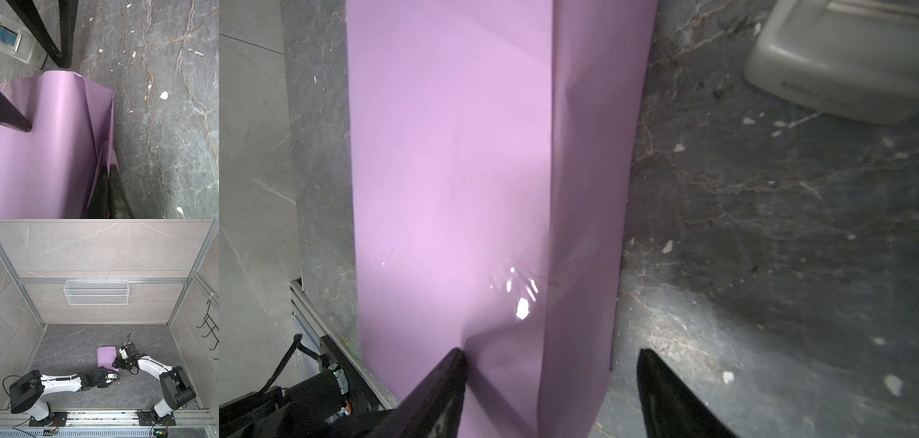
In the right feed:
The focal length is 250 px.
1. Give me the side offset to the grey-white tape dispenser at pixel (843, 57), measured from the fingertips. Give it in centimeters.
8.2 cm right
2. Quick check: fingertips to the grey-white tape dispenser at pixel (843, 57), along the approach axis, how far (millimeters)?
Approximately 18 mm
